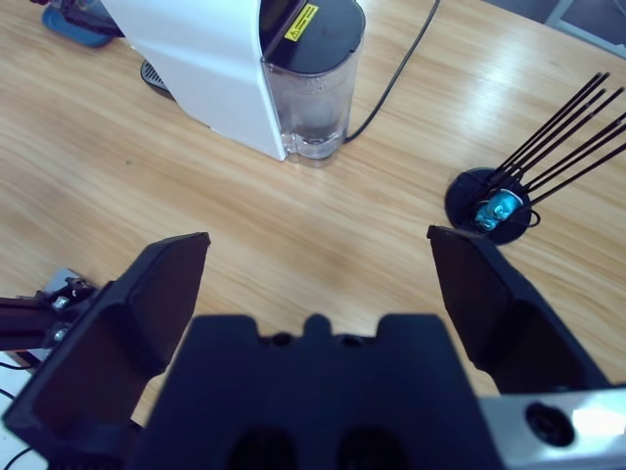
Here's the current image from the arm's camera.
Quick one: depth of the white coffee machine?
0.271 m
